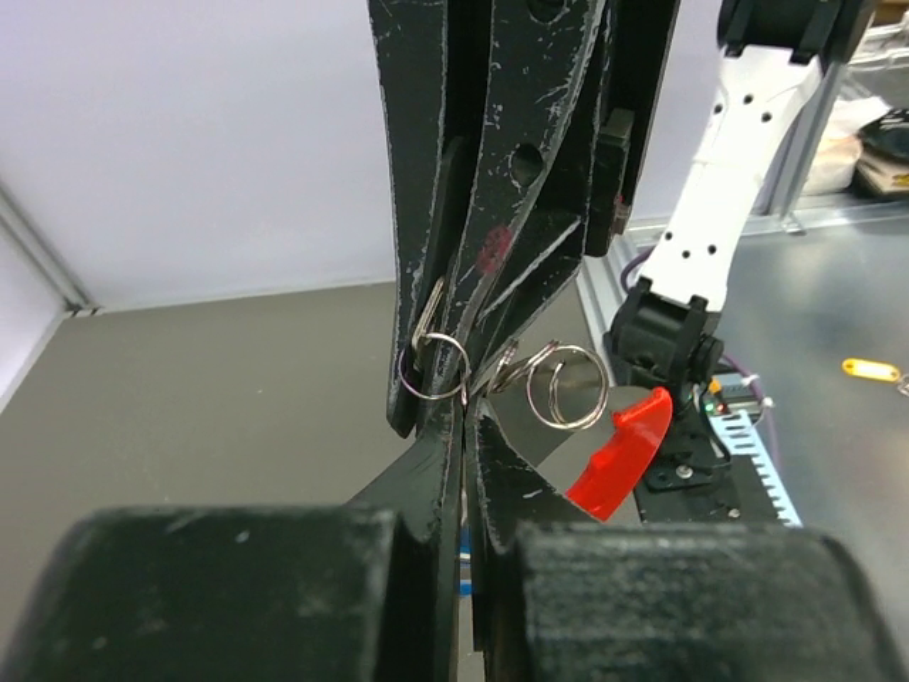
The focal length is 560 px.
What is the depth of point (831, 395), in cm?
54.9
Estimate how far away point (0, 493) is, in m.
0.575
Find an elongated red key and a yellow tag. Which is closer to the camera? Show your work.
Elongated red key: pixel (617, 465), depth ≈ 18.5 cm
Yellow tag: pixel (857, 368), depth ≈ 56.3 cm
Comparison: 18.5 < 56.3
Answer: elongated red key
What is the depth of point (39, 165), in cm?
68.2
